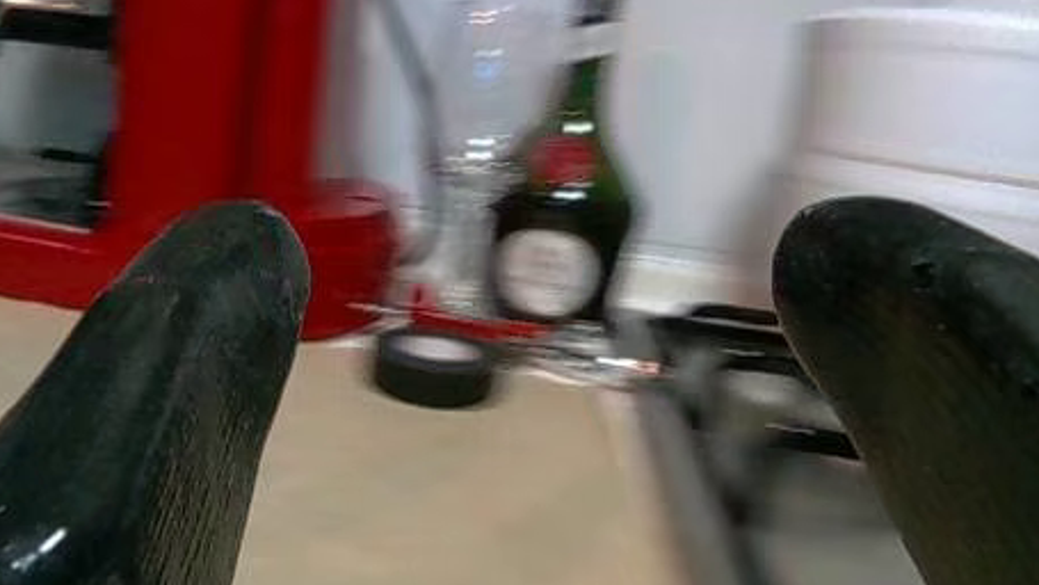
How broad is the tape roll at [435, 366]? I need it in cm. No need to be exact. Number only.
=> 6
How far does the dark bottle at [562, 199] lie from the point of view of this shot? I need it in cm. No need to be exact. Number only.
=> 58
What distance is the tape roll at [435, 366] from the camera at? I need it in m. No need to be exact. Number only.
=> 0.44
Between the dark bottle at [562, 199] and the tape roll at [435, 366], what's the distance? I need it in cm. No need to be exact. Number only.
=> 17
